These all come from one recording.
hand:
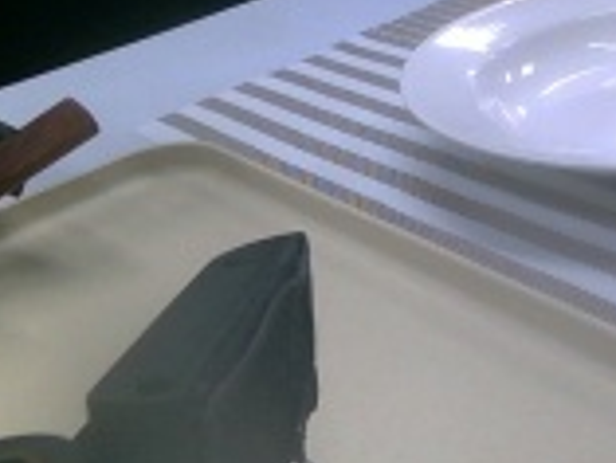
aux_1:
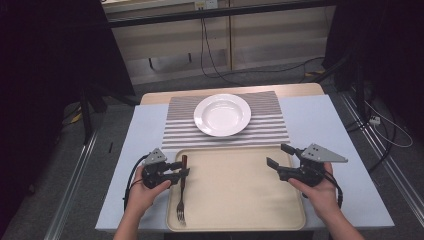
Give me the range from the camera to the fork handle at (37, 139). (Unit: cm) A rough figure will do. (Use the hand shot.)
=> 33 centimeters.
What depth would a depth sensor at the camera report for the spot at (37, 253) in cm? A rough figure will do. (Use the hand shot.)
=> 36 centimeters.
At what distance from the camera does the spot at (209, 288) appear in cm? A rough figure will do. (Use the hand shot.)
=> 9 centimeters.
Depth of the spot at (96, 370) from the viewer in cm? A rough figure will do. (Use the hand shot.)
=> 28 centimeters.
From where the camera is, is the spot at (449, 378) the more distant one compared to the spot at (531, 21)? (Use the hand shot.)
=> No.
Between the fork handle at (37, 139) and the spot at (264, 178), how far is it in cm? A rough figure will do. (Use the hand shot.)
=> 8 centimeters.
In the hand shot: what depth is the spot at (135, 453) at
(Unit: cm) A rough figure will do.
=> 7 centimeters.
